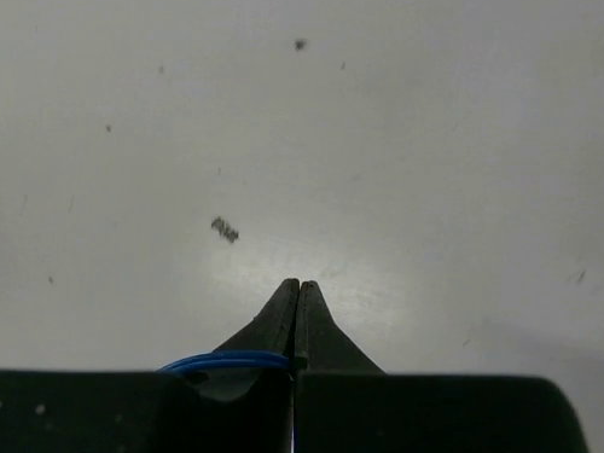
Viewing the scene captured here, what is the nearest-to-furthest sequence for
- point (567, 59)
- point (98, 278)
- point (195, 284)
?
1. point (567, 59)
2. point (195, 284)
3. point (98, 278)

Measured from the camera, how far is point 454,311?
315mm

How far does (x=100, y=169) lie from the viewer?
0.457m

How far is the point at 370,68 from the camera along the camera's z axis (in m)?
0.372

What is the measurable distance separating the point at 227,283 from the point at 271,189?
3.29 inches

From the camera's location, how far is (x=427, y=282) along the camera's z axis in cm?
32.6

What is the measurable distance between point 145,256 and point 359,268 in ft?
0.634

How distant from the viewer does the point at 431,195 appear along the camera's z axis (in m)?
0.336

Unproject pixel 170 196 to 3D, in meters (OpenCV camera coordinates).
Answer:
(-0.115, -0.026, 0.421)

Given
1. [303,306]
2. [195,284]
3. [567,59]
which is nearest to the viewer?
[303,306]

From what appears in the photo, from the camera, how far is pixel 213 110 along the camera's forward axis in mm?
421

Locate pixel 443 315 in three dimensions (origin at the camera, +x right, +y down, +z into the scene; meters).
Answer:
(0.096, 0.061, 0.318)

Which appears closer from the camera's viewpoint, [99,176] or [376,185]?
[376,185]

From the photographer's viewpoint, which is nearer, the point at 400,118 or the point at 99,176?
the point at 400,118

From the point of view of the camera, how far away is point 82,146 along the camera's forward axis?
472 mm

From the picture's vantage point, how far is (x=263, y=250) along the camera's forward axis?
0.377 m

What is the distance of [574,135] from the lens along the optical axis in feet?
1.010

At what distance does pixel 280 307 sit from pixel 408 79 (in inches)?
11.39

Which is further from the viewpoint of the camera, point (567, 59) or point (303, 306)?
point (567, 59)

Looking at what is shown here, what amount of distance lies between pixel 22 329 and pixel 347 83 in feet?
1.241

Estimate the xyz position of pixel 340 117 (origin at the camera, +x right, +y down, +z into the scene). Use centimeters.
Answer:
(3.0, -8.6, 37.4)

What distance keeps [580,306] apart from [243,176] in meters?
0.264

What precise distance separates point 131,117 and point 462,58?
11.90 inches
